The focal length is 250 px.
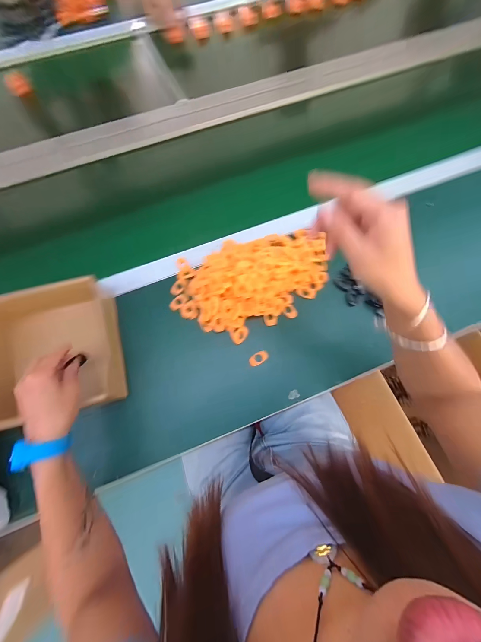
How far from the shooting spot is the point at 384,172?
194.3 centimetres

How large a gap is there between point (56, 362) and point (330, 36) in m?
1.892

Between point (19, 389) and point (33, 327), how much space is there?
182mm

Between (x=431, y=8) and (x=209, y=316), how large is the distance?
174.6 cm

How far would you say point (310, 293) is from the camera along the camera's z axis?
45.7 cm

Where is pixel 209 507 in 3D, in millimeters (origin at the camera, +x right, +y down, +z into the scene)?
(-33, 200, 264)

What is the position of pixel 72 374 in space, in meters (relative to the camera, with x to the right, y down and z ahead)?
(-0.239, 0.076, 0.349)

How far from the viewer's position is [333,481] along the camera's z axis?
0.250 meters

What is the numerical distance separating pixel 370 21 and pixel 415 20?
19.7 centimetres

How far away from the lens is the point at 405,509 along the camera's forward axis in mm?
191

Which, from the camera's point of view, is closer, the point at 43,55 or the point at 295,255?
the point at 295,255

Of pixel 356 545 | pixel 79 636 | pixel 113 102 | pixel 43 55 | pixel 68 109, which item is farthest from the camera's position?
pixel 113 102

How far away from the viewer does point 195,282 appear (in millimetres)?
451

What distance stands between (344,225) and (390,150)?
220.2 centimetres

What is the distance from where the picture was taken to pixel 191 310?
44.3 centimetres

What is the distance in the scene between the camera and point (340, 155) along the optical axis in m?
2.077

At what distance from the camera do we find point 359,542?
0.195m

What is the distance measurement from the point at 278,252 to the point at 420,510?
37.5 centimetres

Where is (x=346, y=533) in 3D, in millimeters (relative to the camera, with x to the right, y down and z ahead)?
(88, 177, 204)

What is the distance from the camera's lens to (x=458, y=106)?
4.453ft

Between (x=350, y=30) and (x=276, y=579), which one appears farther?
(x=350, y=30)

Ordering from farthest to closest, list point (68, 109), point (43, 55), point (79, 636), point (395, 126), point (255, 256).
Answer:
1. point (395, 126)
2. point (68, 109)
3. point (43, 55)
4. point (255, 256)
5. point (79, 636)
